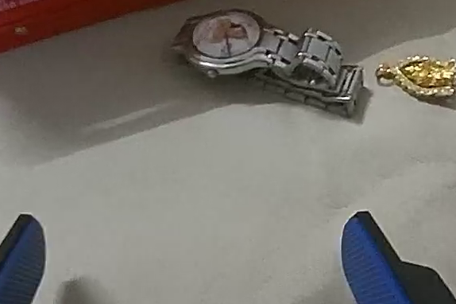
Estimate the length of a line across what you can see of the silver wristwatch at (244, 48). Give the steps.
Physical span: about 6.7 cm
Opposite edges: (179, 30), (363, 81)
Span in the image = sqrt((363 - 179)^2 + (81 - 30)^2) = 191 px
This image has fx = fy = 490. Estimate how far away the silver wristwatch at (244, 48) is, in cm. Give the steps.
Distance from the camera = focal length * physical span / span in the image = 490 * 6.7 / 191 = 17.2 cm
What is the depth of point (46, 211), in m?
0.139
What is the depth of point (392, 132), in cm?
15.3
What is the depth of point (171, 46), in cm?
17.3
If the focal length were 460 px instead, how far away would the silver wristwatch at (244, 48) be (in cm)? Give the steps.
Distance from the camera = focal length * physical span / span in the image = 460 * 6.7 / 191 = 16.1 cm
